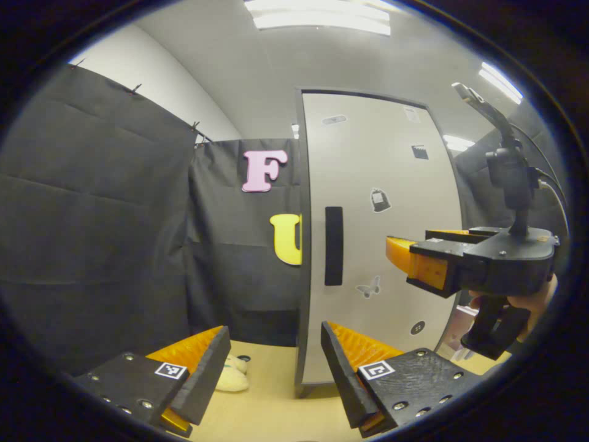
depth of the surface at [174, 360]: 7cm
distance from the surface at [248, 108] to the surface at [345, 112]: 274cm
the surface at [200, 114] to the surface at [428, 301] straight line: 267cm
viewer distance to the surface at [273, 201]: 126cm
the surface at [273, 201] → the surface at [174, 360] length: 122cm
